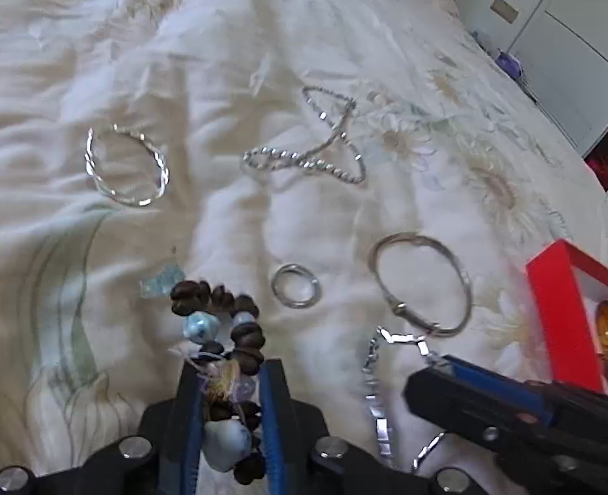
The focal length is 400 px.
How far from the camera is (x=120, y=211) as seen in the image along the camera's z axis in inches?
5.71

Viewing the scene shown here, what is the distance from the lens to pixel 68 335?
0.366 feet

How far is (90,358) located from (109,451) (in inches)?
2.08

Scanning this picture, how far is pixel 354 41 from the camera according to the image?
0.424 meters

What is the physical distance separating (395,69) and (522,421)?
39.8 centimetres

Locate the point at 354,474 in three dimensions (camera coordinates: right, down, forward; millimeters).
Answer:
(12, 44, 71)

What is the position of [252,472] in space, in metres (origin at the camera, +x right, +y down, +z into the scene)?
(-0.013, 0.063, 0.100)

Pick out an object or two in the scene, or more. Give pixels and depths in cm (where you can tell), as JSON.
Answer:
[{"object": "silver chain necklace", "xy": [305, 161]}, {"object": "small ring", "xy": [275, 285]}, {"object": "twisted silver bangle", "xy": [126, 199]}, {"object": "large silver bangle", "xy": [399, 308]}, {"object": "red box", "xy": [560, 322], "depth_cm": 23.4}]

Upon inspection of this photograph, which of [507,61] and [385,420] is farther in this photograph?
[507,61]

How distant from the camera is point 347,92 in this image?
1.038ft

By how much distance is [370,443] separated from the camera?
0.149 meters

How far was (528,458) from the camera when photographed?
9.1cm

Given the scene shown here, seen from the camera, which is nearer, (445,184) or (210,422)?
(210,422)

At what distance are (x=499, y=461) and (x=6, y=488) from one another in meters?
0.133

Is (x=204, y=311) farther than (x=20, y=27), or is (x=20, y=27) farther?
(x=20, y=27)

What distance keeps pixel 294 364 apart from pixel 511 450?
90 mm

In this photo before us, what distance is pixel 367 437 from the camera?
0.150 metres

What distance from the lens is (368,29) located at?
1.603ft
